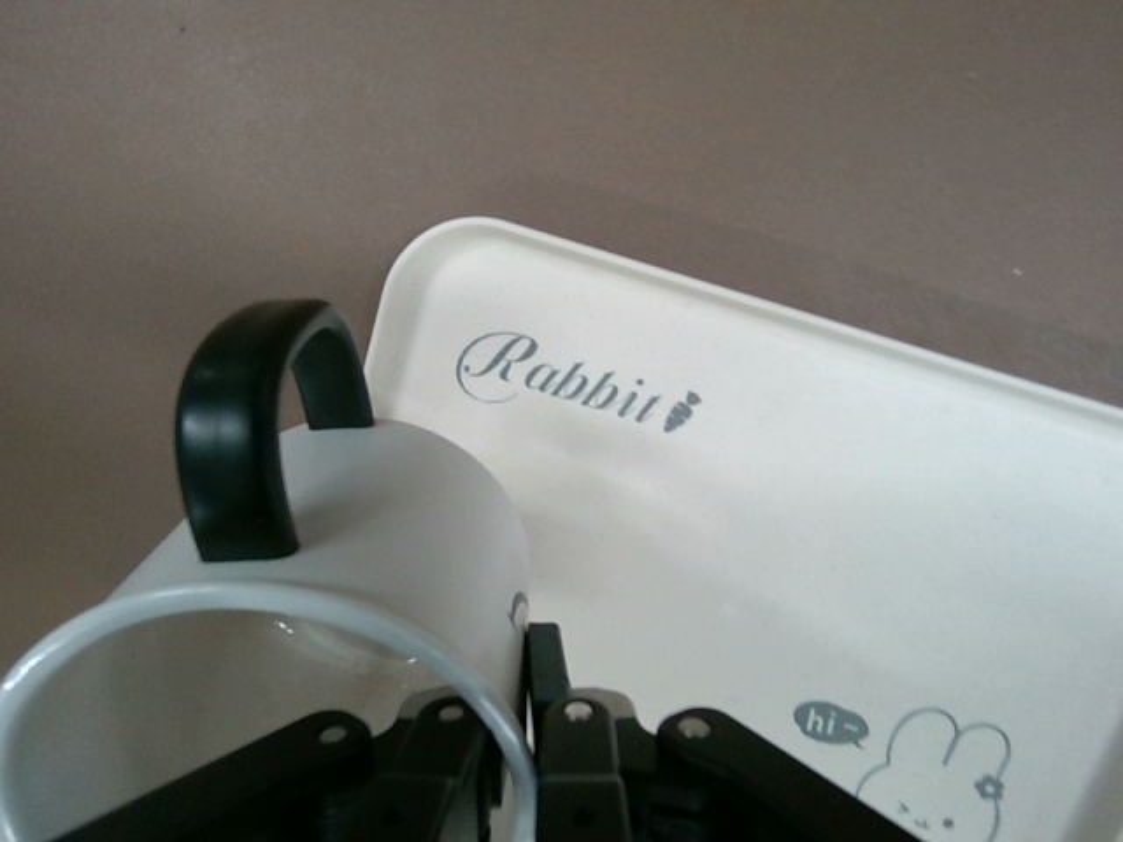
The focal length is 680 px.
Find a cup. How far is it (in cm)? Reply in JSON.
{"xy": [243, 630], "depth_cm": 18.1}
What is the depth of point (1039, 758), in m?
0.245
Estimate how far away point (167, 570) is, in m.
0.109
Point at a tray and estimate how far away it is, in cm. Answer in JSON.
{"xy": [839, 535], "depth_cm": 24.0}
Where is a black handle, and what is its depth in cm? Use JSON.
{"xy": [228, 448], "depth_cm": 10.1}
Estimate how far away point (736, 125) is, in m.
0.227
